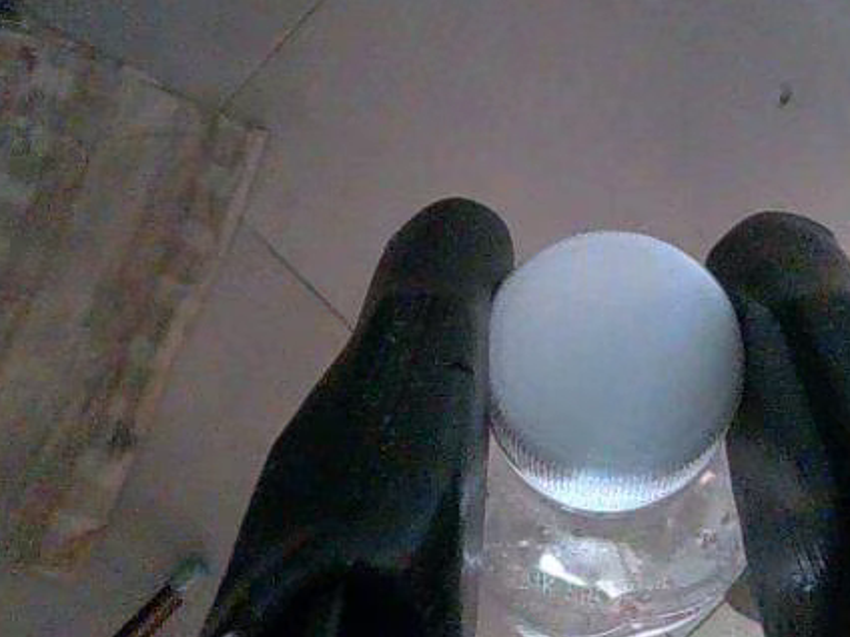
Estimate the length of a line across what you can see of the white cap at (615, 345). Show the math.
Actual span: about 2.9 cm
Edges: (615, 233), (615, 509)
Span in pixels = 509 - 233 = 276 px
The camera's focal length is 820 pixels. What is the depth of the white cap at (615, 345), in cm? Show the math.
Distance = focal length * actual span / span in pixels = 820 * 2.9 / 276 = 8.6 cm
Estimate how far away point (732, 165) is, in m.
0.67
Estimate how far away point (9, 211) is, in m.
0.72
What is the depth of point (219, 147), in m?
0.71
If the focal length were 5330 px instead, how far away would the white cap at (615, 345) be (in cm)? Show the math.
Distance = focal length * actual span / span in pixels = 5330 * 2.9 / 276 = 56.0 cm
